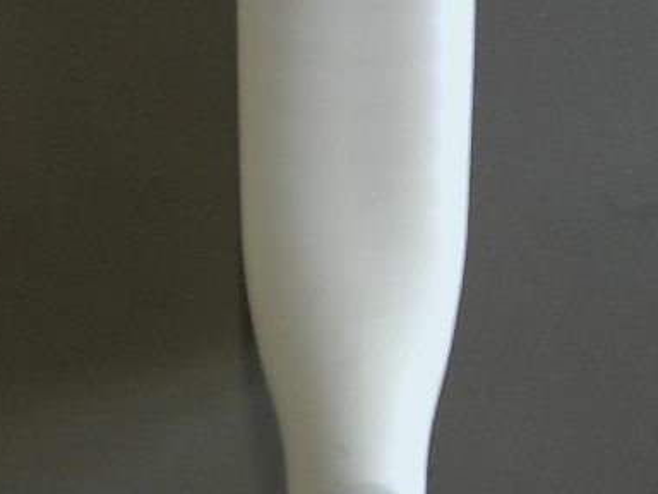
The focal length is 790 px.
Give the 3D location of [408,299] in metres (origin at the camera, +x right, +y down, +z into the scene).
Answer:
(0.012, 0.008, 0.119)

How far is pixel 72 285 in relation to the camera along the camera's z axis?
209mm

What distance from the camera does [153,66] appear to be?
19.8 cm

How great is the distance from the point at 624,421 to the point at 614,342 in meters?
0.021

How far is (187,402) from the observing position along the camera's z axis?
0.697 ft

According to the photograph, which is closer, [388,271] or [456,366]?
[388,271]

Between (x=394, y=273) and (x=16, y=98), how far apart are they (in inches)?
5.14

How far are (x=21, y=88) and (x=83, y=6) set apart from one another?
0.089 ft

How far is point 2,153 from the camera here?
8.00 inches

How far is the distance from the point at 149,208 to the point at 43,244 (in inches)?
1.21

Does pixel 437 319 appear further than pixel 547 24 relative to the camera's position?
No

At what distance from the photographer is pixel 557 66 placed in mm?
193

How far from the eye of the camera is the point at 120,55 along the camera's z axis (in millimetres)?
198

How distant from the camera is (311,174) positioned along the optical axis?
0.116 m

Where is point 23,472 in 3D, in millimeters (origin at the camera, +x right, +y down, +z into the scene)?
(-85, 62, 218)

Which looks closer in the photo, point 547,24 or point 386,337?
point 386,337

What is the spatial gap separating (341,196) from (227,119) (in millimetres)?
92

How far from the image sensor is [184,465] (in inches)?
8.48

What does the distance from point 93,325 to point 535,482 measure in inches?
4.82

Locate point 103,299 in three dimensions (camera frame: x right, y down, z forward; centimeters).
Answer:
(-6.0, 1.4, 20.9)

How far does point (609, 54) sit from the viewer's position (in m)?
0.192
